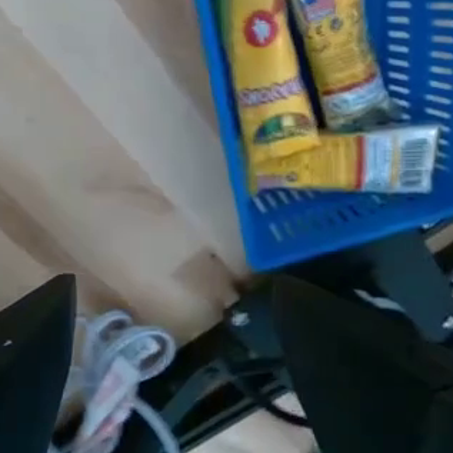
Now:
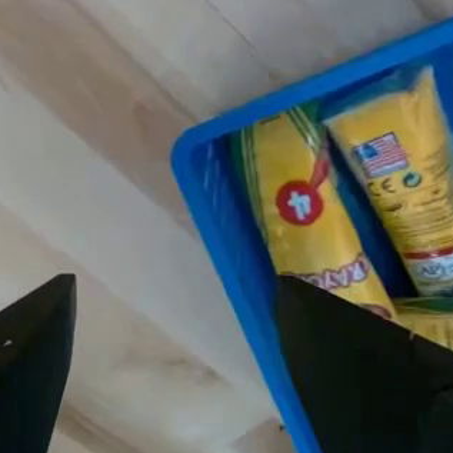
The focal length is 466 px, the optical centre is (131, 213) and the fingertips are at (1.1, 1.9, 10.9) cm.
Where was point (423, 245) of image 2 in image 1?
[335, 82]
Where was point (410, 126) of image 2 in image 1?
out of view
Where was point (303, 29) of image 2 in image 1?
out of view
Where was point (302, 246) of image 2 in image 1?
[258, 64]
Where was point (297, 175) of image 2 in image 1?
[262, 5]
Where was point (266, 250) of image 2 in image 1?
[229, 73]
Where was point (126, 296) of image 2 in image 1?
[107, 123]
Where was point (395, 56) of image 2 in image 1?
out of view
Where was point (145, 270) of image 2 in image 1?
[126, 100]
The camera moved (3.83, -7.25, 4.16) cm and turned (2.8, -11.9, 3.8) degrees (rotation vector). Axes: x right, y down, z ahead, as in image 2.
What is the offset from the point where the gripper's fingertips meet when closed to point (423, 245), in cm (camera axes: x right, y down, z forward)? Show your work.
In image 1: (335, 82)
Lens distortion: small
Corrected for the turn = (335, 82) rotated by (-2.8, 11.9, -3.8) degrees = (450, 74)
Disparity in y = 74 − 245 = -171 px
Pixels from centre = 74 − 213 = -139 px
Depth = (focal length × move down − pixels from centre × move ahead) ÷ disparity = (466 × (-7.25) − (-139) × 4.16) ÷ (-171) = (-3378.5 − (-578.24)) ÷ (-171) = -2800.26 ÷ (-171) = 16.4 cm
Right of the camera = (x − centre x) × depth ÷ focal length = (423 − 131) × 16.4 ÷ 466 = 10.3 cm
Down from the camera = (y − centre y) × depth ÷ focal length = (245 − 213) × 16.4 ÷ 466 = 1.1 cm
From the fingertips = (right, down, depth) − fingertips = (10.3, 1.1, 16.4) − (1.1, 1.9, 10.9) = (9.2, -0.8, 5.5) cm
Is that point where the fingertips would close? no
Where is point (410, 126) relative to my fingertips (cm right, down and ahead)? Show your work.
In image 1: out of view, so can't triangulate
Depth by eye ≈ 14.2 cm
Right of the camera = (x − centre x) × depth ÷ focal length = (410 − 131) × 14.2 ÷ 466 = 8.5 cm
Down from the camera = (y − centre y) × depth ÷ focal length = (126 − 213) × 14.2 ÷ 466 = -2.7 cm
From the fingertips = (right, down, depth) − fingertips = (8.5, -2.7, 14.2) − (1.1, 1.9, 10.9) = (7.4, -4.6, 3.3) cm
Is that point where the fingertips would close? no
